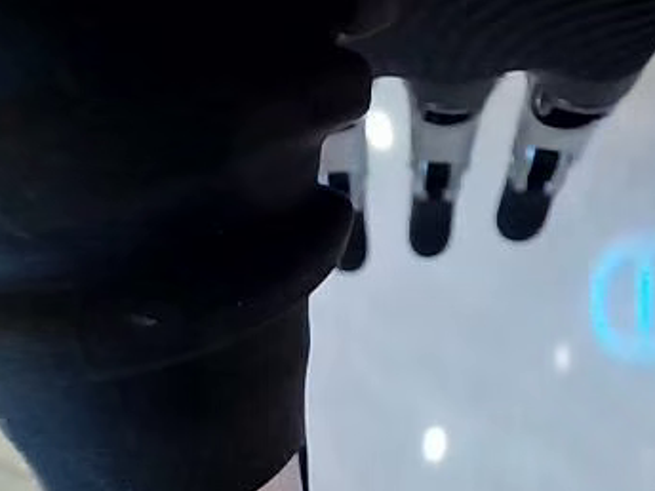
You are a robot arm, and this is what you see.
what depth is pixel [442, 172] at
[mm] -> 162 millimeters
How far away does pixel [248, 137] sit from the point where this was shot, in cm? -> 5.7 centimeters
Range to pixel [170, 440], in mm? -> 69 millimeters
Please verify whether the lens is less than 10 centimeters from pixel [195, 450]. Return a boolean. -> True
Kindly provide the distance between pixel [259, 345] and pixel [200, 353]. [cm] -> 0.8 centimeters
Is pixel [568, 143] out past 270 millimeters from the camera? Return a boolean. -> False
